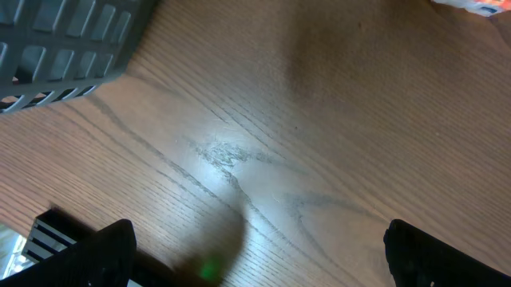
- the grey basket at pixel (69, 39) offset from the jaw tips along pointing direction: 0.099 meters
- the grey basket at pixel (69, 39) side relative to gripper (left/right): left
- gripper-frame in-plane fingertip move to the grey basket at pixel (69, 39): 0.115 meters to the left, 0.061 meters up
